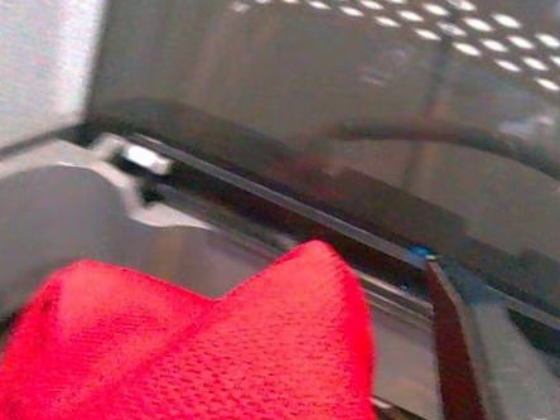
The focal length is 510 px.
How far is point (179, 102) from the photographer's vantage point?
0.331 metres

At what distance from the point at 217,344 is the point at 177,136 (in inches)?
10.97

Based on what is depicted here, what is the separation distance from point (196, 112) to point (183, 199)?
2.23 inches

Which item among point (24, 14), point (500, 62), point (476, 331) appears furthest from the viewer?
point (24, 14)

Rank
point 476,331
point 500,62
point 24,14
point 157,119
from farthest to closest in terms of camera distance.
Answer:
point 24,14
point 157,119
point 500,62
point 476,331

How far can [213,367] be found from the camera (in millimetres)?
72

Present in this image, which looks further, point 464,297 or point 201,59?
point 201,59

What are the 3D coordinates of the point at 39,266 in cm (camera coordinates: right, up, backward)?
(-14.3, -3.4, -31.8)

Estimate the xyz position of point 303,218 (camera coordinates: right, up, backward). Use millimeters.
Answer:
(14, -5, -303)

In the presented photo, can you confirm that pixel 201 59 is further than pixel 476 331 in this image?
Yes

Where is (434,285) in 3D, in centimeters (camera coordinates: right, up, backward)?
(3.0, -1.5, -9.6)

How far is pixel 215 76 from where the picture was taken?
31.8 centimetres

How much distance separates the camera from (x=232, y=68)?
1.024ft

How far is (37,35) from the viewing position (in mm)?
506

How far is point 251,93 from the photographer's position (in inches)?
12.34

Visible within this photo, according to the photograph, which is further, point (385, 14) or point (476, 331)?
point (385, 14)

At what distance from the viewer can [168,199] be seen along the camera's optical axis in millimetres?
322

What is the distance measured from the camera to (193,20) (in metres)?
0.310

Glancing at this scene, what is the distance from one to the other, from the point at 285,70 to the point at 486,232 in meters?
0.150

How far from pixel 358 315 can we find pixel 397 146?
218 millimetres

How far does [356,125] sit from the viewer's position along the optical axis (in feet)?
0.968

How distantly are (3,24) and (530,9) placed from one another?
1.427ft

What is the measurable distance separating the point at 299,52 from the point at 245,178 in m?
0.081
